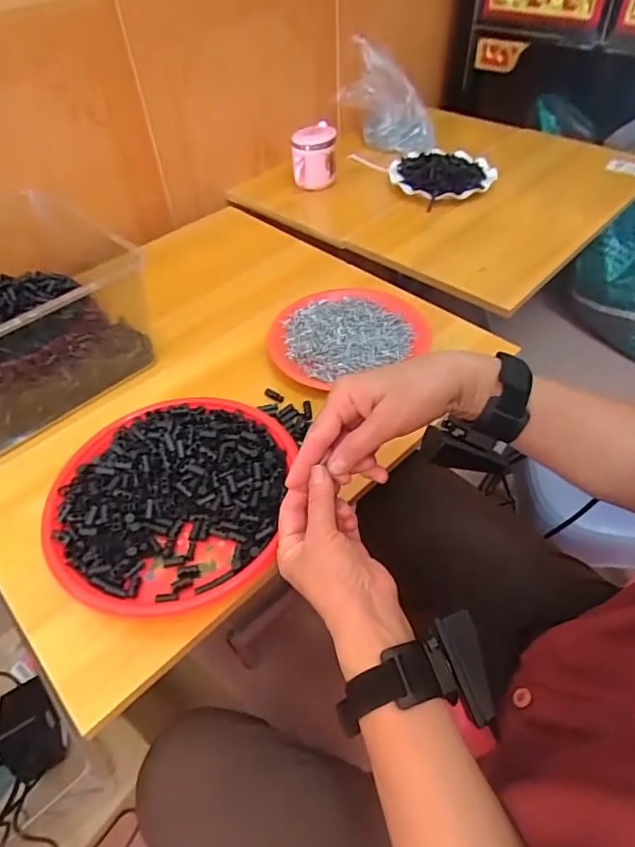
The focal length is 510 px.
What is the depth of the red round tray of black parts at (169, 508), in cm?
49.4
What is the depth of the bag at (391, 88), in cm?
101.4
